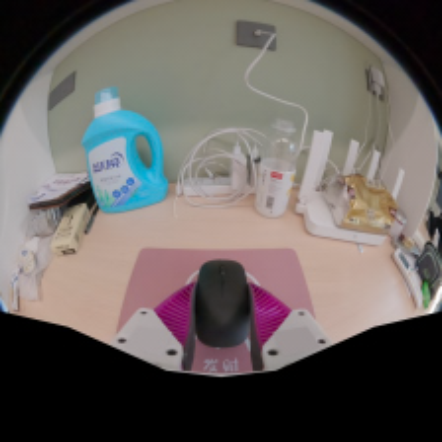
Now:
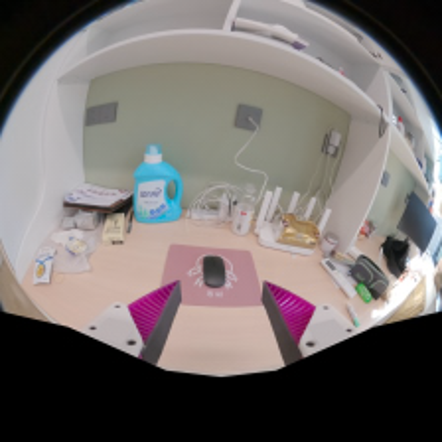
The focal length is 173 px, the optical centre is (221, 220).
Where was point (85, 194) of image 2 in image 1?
[50, 188]
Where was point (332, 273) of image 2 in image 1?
[406, 273]
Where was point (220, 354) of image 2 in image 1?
out of view
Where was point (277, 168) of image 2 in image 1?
[317, 104]
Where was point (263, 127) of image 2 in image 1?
[280, 48]
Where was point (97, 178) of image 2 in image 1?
[66, 164]
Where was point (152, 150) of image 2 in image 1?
[105, 97]
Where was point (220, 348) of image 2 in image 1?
out of view
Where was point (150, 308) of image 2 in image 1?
on the gripper
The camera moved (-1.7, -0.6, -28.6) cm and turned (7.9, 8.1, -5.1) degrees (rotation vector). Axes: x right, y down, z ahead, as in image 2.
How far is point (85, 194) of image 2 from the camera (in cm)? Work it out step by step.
In image 1: (50, 188)
Lens distortion: too large to triangulate
Estimated depth ≈ 53.8 cm
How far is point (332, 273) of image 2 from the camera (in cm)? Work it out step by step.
In image 1: (406, 273)
Lens distortion: too large to triangulate
Estimated depth ≈ 49.4 cm
